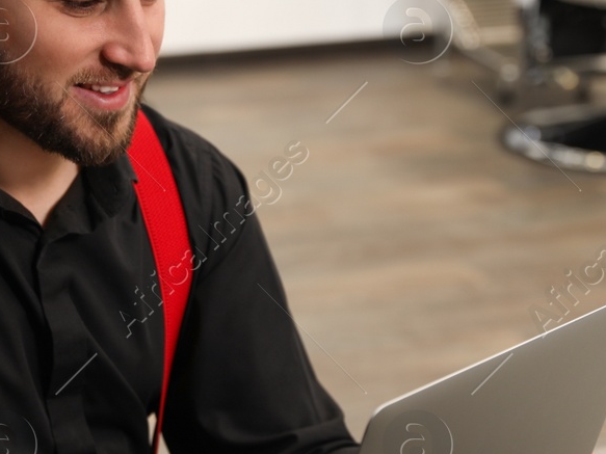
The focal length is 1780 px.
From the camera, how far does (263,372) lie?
1.63 m

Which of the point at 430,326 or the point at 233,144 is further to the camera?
the point at 233,144

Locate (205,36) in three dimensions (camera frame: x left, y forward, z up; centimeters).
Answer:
(30, 548, 58)

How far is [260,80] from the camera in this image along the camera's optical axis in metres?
5.35

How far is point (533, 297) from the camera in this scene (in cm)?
366

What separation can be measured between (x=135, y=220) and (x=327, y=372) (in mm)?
1700

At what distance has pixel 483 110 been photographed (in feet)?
16.7

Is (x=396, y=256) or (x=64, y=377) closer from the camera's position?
(x=64, y=377)

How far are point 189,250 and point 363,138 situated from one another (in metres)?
3.19

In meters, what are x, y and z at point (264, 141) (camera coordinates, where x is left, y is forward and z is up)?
(0.10, 4.69, 0.22)

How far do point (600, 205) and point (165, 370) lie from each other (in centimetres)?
282

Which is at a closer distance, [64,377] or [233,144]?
[64,377]

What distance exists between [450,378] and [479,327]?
236cm

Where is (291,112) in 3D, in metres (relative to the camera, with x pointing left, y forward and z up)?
(0.03, 5.00, 0.32)

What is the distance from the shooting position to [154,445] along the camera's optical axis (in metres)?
1.63

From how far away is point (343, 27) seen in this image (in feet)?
18.6

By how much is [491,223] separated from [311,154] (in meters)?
0.67

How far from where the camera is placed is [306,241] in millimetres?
3965

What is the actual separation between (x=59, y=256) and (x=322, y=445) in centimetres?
31

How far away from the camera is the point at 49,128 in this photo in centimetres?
144

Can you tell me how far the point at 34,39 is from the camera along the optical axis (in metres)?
1.41

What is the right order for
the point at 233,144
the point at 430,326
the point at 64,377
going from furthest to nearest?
the point at 233,144 > the point at 430,326 > the point at 64,377

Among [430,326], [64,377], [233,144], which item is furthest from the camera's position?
[233,144]
